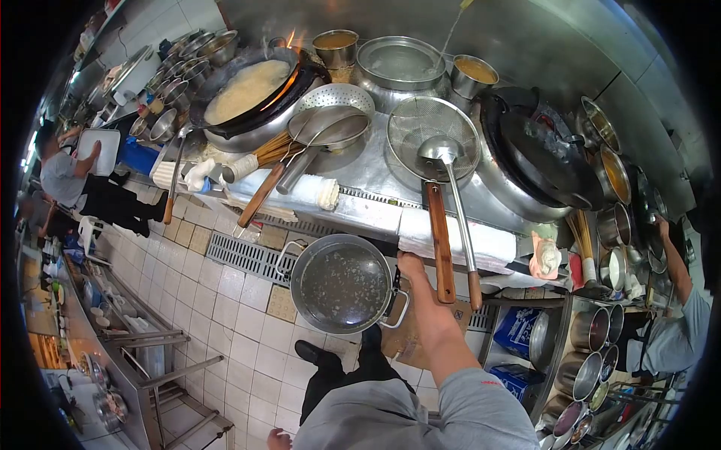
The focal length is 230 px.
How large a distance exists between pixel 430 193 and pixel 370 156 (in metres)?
0.24

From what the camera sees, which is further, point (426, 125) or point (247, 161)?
point (426, 125)

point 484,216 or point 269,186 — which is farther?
point 484,216

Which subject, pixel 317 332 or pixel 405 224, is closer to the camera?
pixel 405 224

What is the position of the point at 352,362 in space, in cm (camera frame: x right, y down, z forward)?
(-8.9, 71.1, 117.5)

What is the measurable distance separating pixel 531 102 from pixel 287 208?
933mm

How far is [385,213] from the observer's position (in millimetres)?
592

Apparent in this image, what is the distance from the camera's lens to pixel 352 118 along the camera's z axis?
23.60 inches

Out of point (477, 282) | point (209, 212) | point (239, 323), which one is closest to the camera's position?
point (477, 282)

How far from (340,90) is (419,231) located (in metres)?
0.55

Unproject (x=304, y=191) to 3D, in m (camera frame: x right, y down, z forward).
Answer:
(-0.152, -0.110, 0.529)

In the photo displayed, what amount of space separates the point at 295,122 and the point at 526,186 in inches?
28.19

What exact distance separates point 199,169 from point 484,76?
3.508 feet

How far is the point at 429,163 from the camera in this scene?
2.076 feet

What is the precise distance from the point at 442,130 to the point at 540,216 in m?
0.44

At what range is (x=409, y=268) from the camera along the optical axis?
60.2 centimetres

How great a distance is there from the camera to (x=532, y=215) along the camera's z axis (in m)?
0.62

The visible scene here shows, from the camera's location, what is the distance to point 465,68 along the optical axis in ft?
2.18

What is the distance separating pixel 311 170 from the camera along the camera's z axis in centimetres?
70.3

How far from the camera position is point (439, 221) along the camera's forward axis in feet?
1.71

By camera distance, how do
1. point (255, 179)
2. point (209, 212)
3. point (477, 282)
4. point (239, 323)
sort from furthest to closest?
point (209, 212), point (239, 323), point (255, 179), point (477, 282)

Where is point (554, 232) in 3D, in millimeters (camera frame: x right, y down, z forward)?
(670, -16, 627)

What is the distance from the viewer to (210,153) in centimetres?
71.1
